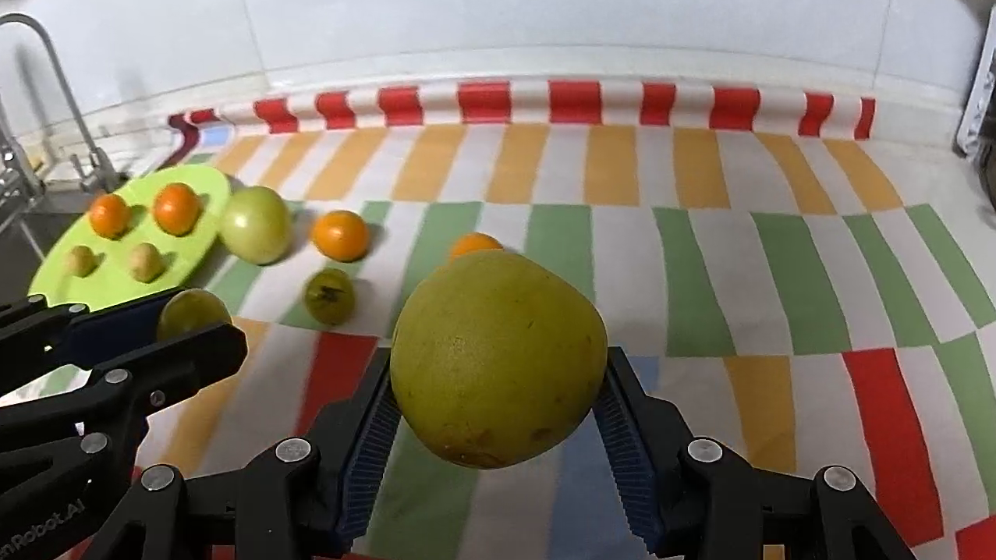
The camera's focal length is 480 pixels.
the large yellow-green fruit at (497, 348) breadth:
45 mm
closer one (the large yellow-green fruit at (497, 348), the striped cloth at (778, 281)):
the large yellow-green fruit
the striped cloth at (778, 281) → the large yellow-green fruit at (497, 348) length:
221 mm
